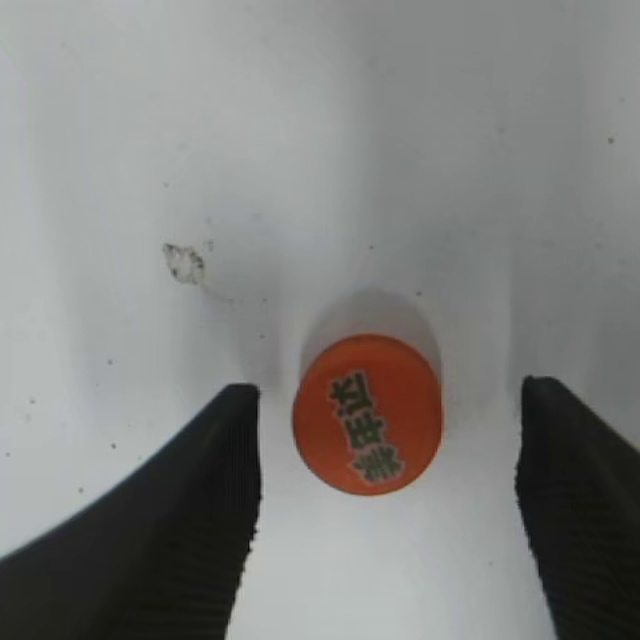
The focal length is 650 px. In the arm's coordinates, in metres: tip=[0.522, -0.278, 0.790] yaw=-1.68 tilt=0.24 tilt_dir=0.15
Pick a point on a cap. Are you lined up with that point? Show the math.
Cap: pixel (366, 415)
Going straight down, the gripper lands at: (391, 432)
Error right in the image ≈ -0.004 m
Error up in the image ≈ 0.006 m
Image right, in the arm's axes = (cos(yaw), sin(yaw)) = (cos(-1.68), sin(-1.68)) = (-0.109, -0.994)
Image up, in the arm's axes = (-sin(yaw), cos(yaw)) = (0.994, -0.109)
Move = error right * image right + error up * image up = -0.004 * (-0.109, -0.994) + 0.006 * (0.994, -0.109) = (0.006, 0.003) m
Target = tip + move = (0.522, -0.278) + (0.006, 0.003) = (0.528, -0.275) m
Distance to move = sqrt(0.006^2 + 0.003^2) = 0.007 m
Lined up (within 0.02 m)? 0.007 < 0.02, so yes
